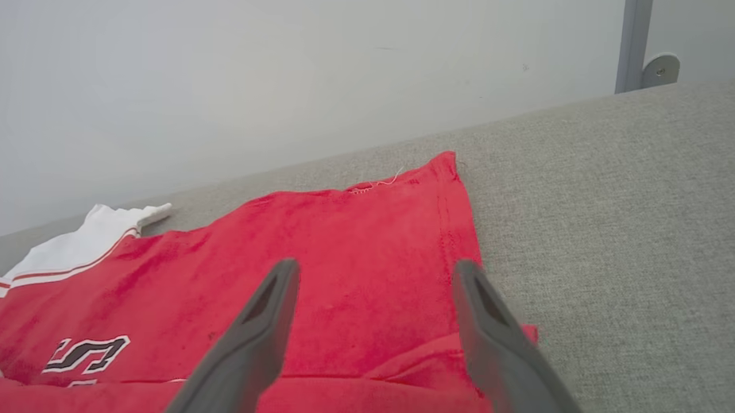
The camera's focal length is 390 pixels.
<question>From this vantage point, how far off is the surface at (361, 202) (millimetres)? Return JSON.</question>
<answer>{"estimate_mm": 272}</answer>
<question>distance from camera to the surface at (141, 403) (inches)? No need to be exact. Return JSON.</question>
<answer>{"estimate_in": 7}</answer>
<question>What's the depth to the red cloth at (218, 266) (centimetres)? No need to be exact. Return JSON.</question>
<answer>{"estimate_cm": 27}</answer>
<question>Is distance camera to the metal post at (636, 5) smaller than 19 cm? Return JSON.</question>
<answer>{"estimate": false}</answer>
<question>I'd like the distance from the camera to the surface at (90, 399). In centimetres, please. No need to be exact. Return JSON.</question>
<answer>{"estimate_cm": 20}</answer>
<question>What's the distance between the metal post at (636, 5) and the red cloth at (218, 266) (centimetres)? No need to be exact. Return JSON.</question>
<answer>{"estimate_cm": 49}</answer>
